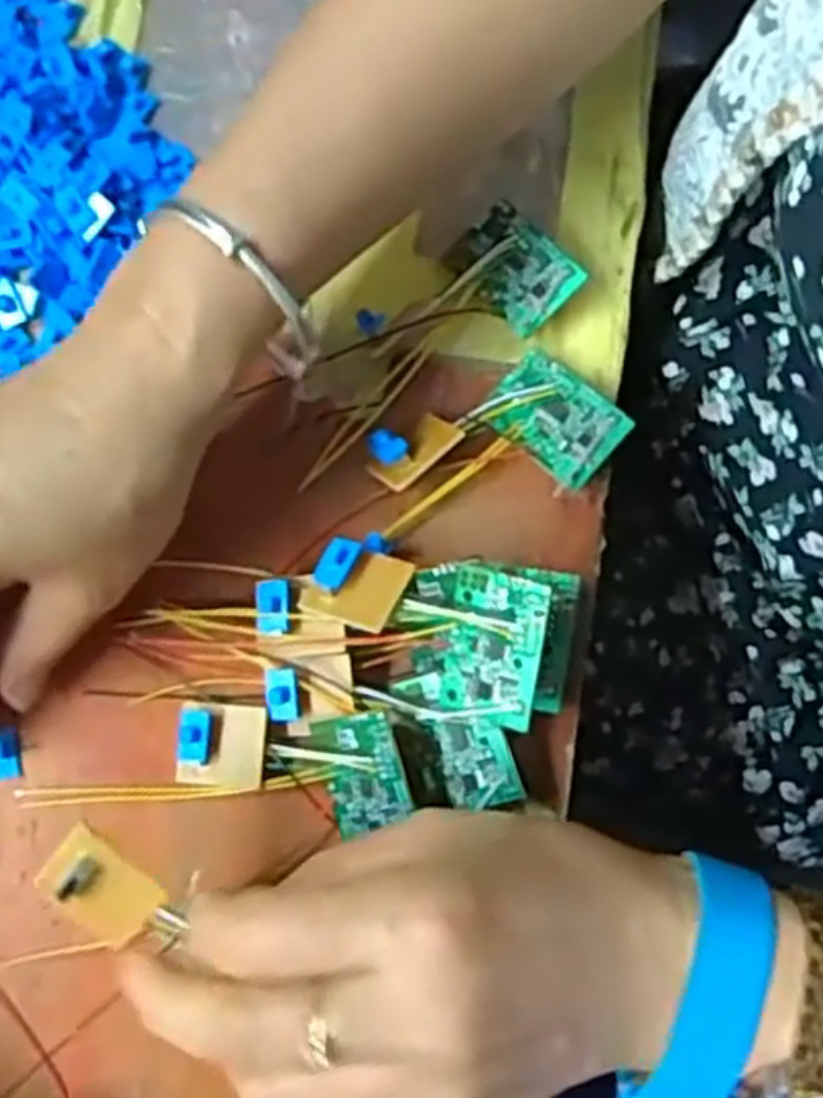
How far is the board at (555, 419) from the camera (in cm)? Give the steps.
Edges: (505, 375), (606, 463)
Physical span ~ 4.4 cm
Span in the image = sqrt((606 - 505)**2 + (463 - 375)**2) = 134 px
Focal length ~ 1090 px
Distance from the camera = focal length * physical span / span in the image = 1090 * 4.4 / 134 = 35.8 cm
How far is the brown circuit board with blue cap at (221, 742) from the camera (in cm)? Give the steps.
Edges: (175, 746), (266, 746)
Physical span ~ 2.8 cm
Span in the image = 266 - 175 = 91 px
Distance from the camera = focal length * physical span / span in the image = 1090 * 2.8 / 91 = 33.5 cm
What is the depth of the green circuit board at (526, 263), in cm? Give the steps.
Edges: (473, 227), (557, 312)
Physical span ~ 4.0 cm
Span in the image = sqrt((557 - 473)**2 + (312 - 227)**2) = 120 px
Distance from the camera = focal length * physical span / span in the image = 1090 * 4.0 / 120 = 36.3 cm
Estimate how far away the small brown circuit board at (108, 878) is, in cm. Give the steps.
Edges: (53, 850), (148, 925)
Physical span ~ 3.1 cm
Span in the image = sqrt((148 - 53)**2 + (925 - 850)**2) = 121 px
Distance from the camera = focal length * physical span / span in the image = 1090 * 3.1 / 121 = 27.9 cm
